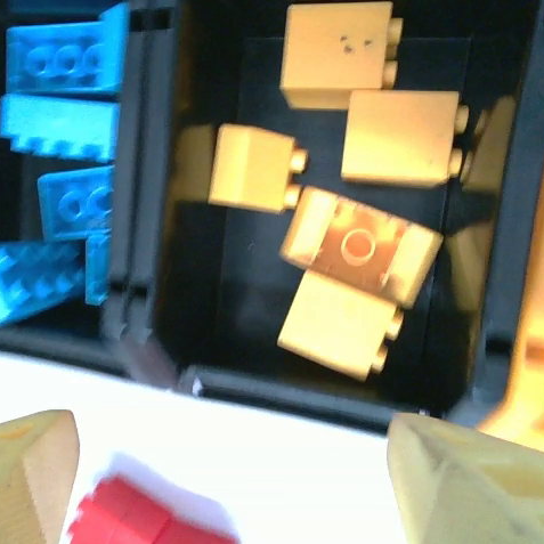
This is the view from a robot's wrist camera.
**Question:** Of the gripper's left or right sides in the wrist camera view, which one has the blue legos at (58,80)?
**Answer:** left

**Question:** Suppose the right side of the image were blacked out. Would the blurred red brick at (144,522) be hidden?
**Answer:** no

**Question:** Is it true that the blue legos at (58,80) is anywhere but the right half of the image?
**Answer:** yes

**Question:** If the blurred red brick at (144,522) were moved farther out on its current side of the gripper, which way would it go in the image, right or left?
**Answer:** left

**Question:** Scanning the photo from top to bottom, do you reach the blurred red brick at (144,522) before the blue legos at (58,80)?
**Answer:** no

